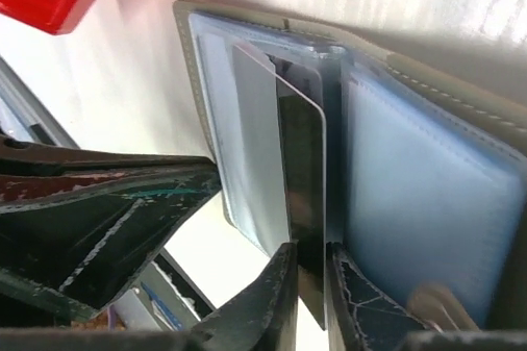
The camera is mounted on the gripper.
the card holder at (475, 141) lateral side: Right.
